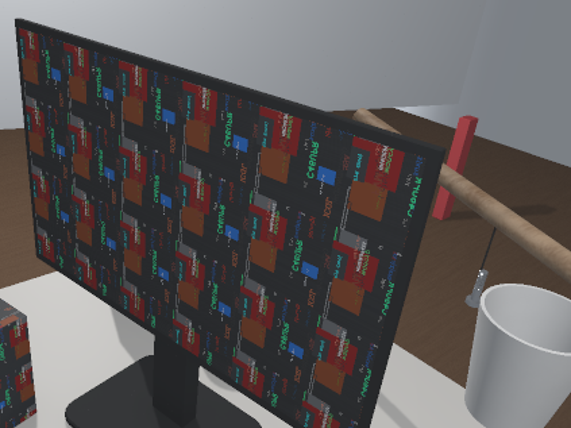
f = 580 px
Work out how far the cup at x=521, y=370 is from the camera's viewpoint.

about 416 millimetres

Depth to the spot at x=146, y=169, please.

about 597 millimetres

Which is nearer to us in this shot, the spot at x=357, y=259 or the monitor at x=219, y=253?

the spot at x=357, y=259

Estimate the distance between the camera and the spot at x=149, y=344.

about 871 millimetres

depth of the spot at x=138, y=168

about 604 millimetres

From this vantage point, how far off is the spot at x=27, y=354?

about 676 millimetres

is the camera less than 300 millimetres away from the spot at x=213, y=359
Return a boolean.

false

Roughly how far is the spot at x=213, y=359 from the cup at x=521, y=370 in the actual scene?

about 326 millimetres

